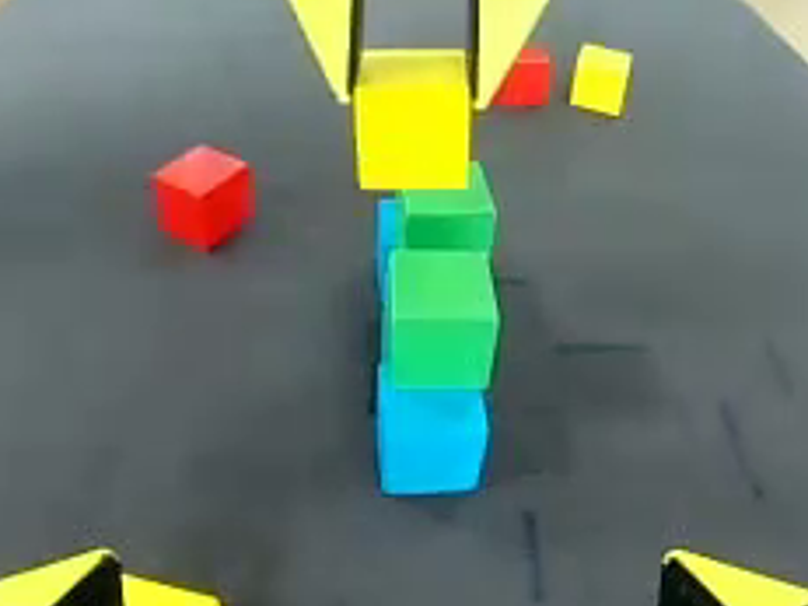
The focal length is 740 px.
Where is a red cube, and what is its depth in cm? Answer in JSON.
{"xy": [204, 190], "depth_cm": 29.0}
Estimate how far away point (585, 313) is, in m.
0.293
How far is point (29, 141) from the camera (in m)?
0.369
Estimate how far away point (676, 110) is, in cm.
43.4
